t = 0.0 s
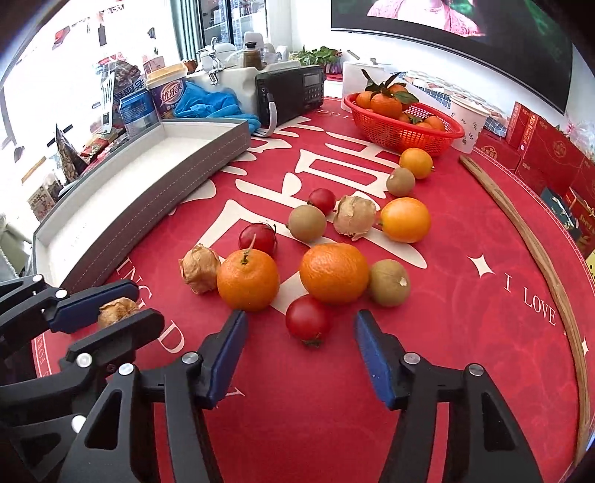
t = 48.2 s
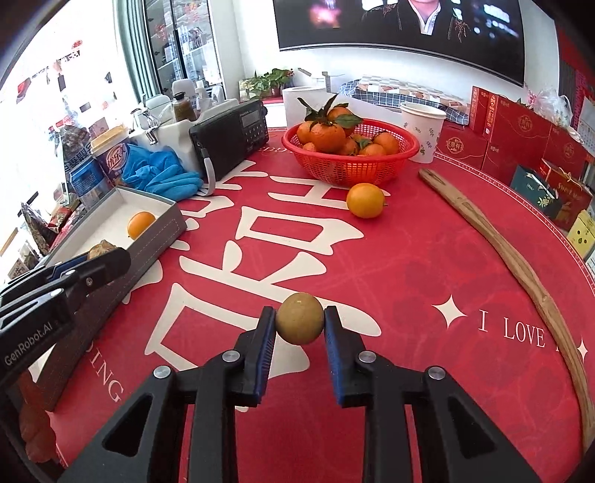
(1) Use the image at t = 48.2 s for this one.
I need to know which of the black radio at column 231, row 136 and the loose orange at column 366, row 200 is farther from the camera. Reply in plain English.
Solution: The black radio is deeper.
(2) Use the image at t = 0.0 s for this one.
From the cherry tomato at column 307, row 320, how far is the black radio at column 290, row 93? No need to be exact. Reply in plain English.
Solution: My estimate is 326 mm.
